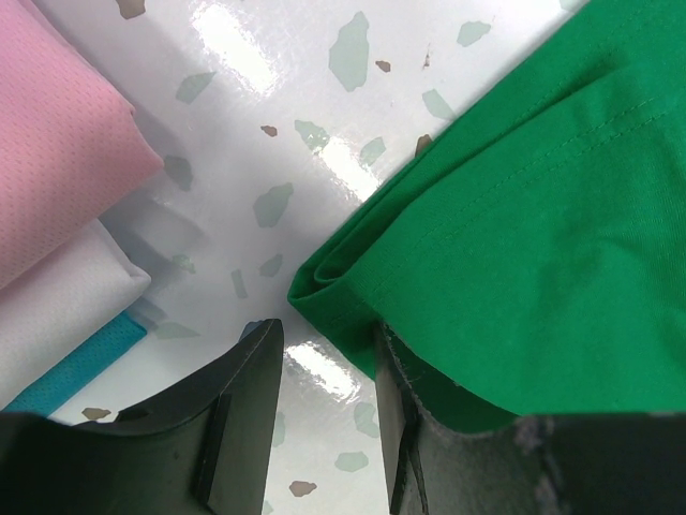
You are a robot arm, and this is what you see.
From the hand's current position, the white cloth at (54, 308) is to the left.
